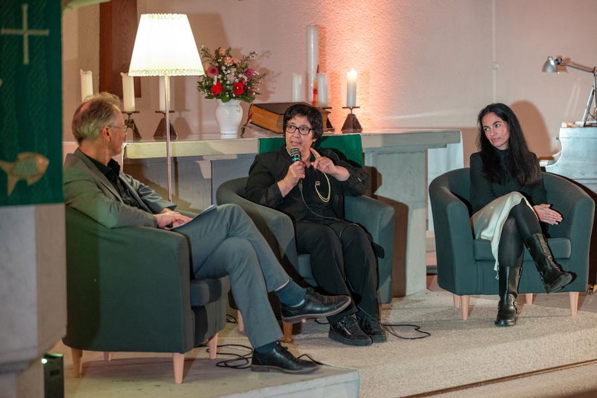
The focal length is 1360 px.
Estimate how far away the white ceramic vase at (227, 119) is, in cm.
739.9
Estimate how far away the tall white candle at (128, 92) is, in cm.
720.6
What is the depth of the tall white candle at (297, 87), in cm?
788.2
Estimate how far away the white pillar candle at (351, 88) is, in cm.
782.0
